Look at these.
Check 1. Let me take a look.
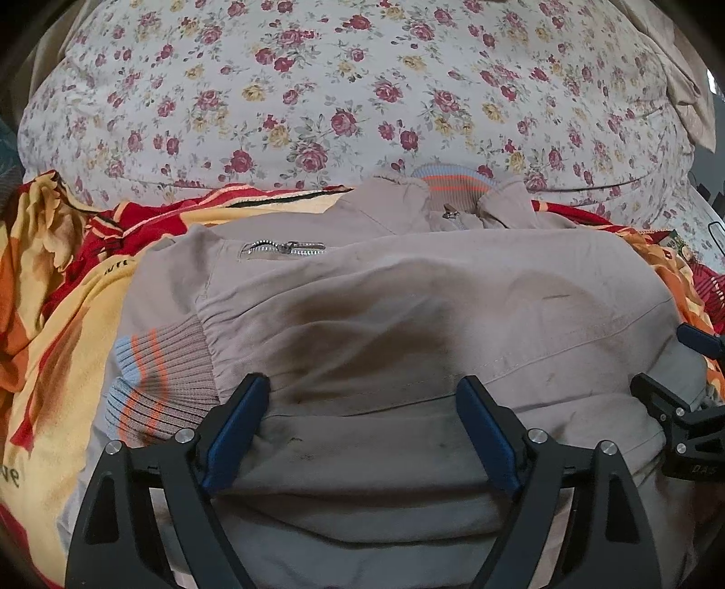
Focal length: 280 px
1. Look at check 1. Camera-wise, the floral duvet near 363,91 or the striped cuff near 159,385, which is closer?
the striped cuff
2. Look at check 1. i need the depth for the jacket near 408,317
122 mm
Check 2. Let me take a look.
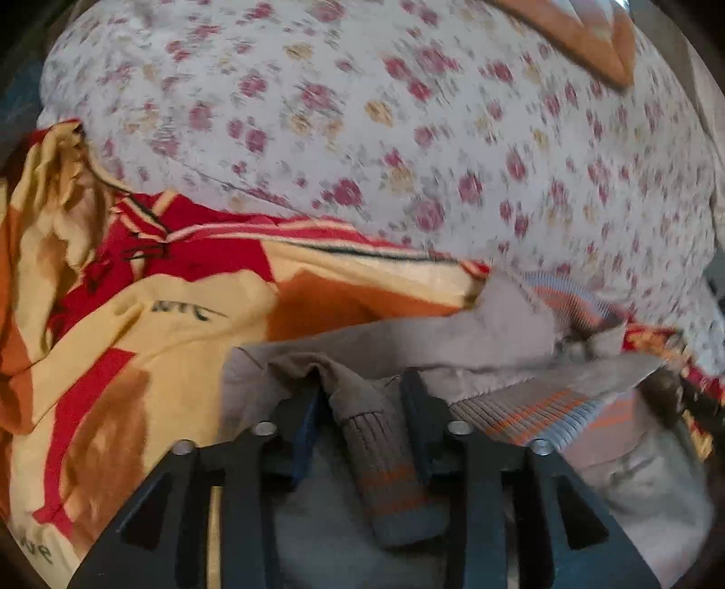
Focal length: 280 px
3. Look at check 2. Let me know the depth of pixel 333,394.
105 mm
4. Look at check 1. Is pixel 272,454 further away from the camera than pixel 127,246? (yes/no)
no
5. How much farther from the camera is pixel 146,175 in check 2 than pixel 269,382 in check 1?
87 mm
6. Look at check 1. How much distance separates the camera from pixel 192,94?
204 mm
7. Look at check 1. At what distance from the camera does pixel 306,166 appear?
249 mm
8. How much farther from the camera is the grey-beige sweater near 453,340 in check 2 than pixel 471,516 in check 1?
78 mm
